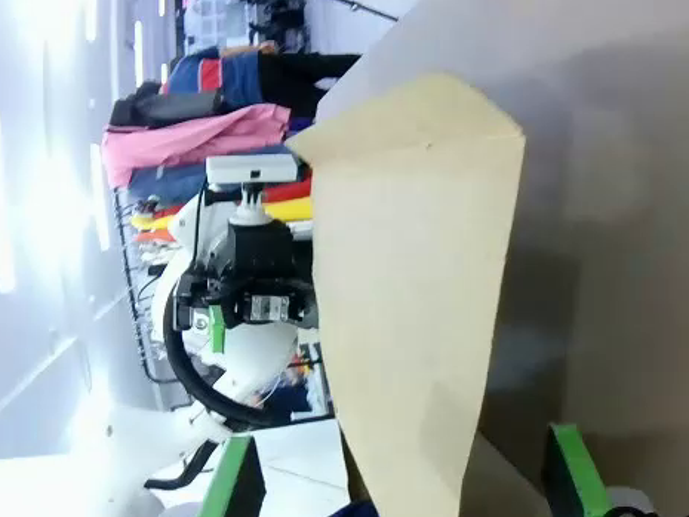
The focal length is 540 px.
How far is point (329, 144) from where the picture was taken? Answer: 27.5 cm
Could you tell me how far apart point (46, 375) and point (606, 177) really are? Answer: 381.5 cm
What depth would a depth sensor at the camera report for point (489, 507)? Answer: 23.6 cm
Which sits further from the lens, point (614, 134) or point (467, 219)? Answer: point (614, 134)
